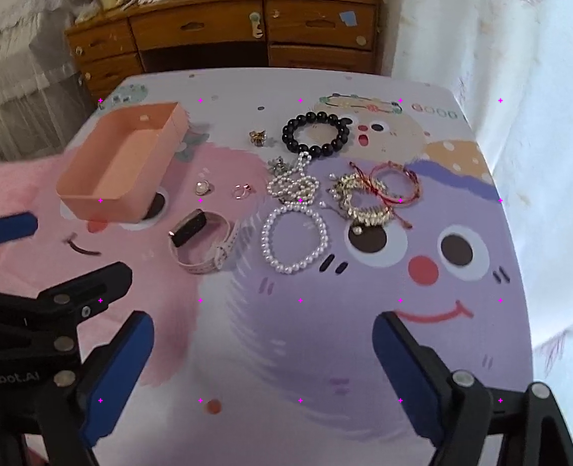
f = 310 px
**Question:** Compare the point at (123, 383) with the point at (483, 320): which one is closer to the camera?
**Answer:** The point at (123, 383).

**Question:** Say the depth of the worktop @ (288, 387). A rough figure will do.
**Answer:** 9 inches.

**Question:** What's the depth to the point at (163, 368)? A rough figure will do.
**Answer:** 9 inches.

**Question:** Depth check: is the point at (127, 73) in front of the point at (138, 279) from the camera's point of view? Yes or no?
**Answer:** No.

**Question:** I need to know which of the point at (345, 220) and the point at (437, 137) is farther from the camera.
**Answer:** The point at (437, 137).

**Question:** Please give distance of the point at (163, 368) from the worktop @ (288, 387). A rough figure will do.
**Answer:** 4 inches.

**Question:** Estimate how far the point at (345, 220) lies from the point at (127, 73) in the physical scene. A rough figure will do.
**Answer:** 45 inches.

